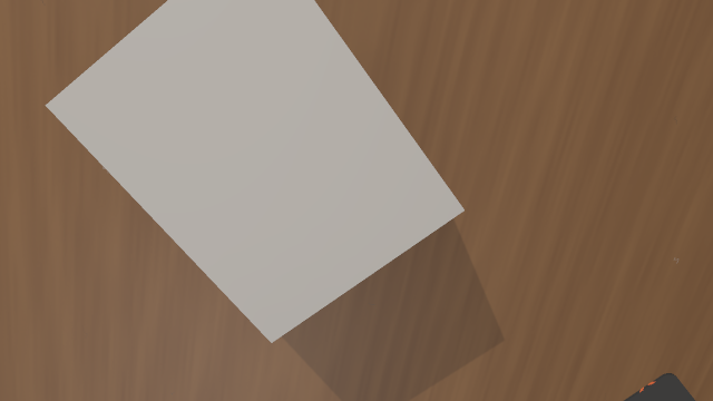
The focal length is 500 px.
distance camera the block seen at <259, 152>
around 4 in
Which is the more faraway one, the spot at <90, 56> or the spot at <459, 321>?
the spot at <459, 321>
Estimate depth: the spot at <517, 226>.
around 6 in
